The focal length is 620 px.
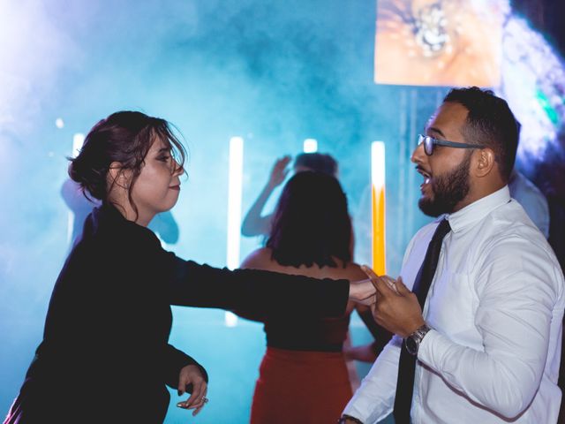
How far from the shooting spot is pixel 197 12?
4797 millimetres

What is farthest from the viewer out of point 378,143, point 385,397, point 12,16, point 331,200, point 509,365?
point 12,16

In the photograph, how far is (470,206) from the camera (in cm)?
166

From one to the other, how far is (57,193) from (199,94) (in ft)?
4.32

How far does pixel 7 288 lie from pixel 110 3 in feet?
7.09

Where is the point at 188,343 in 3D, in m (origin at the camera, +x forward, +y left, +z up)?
(4.70, 0.72, -1.00)

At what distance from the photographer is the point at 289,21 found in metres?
5.02

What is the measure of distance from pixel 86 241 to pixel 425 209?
3.09ft

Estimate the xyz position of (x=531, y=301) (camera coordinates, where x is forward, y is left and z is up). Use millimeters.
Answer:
(1345, -541, -195)

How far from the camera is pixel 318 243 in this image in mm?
2670

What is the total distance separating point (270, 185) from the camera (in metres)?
4.08

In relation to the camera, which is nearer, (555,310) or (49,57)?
(555,310)

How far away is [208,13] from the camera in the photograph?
4.83 metres

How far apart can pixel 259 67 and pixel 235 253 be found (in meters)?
1.65

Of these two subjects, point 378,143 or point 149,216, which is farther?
point 378,143

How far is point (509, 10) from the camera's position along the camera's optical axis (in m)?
4.90

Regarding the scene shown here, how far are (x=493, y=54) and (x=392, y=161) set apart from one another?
1.26m

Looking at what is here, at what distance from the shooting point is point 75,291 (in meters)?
1.52

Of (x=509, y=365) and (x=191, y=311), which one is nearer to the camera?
(x=509, y=365)

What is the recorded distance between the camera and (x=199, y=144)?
495cm

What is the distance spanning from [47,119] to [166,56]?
1.01 metres

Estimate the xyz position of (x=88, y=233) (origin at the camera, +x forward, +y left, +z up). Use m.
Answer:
(1.60, 0.50, -0.06)

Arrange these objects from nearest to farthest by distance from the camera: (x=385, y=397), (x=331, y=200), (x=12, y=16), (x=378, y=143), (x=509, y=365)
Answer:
(x=509, y=365)
(x=385, y=397)
(x=331, y=200)
(x=378, y=143)
(x=12, y=16)
